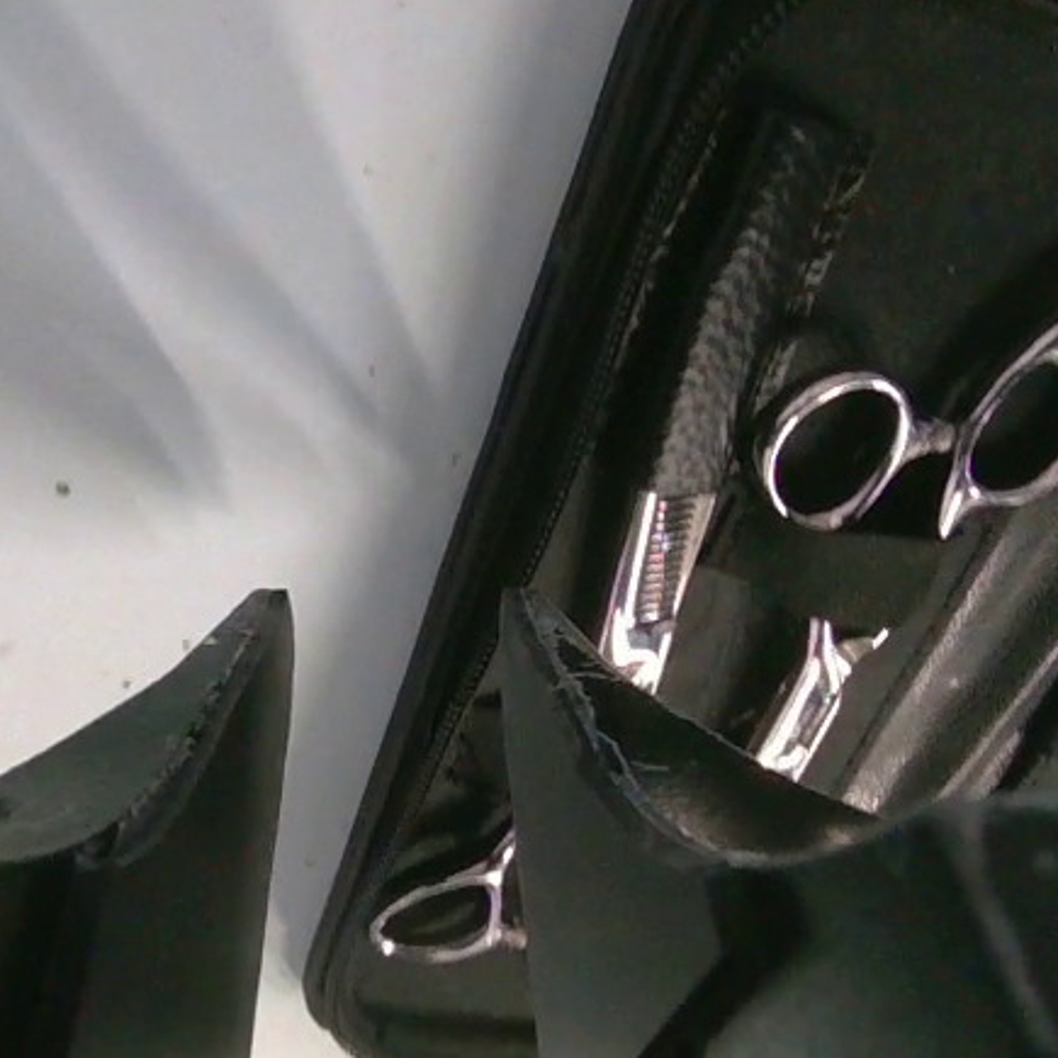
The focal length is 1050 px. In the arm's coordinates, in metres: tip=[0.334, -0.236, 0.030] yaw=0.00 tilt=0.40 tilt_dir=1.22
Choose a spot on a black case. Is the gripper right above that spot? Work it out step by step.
Black case: pixel (1051, 127)
Spot straight below the gripper: (375, 535)
Error right in the picture ≈ 0.093 m
Error up in the picture ≈ 0.061 m
Picture right, in the arm's axes = (cos(yaw), sin(yaw)) = (cos(0.00), sin(0.00)) = (1.000, 0.000)
Picture up, in the arm's axes = (-sin(yaw), cos(yaw)) = (0.000, 1.000)
Move = error right × picture right + error up × picture up = 0.093 × (1.000, 0.000) + 0.061 × (0.000, 1.000) = (0.093, 0.061) m
Target = tip + move = (0.334, -0.236) + (0.093, 0.061) = (0.427, -0.175) m
Distance to move = √(0.093² + 0.061²) = 0.111 m
Lined up (within 0.02 m)? 0.111 ≥ 0.02, so no
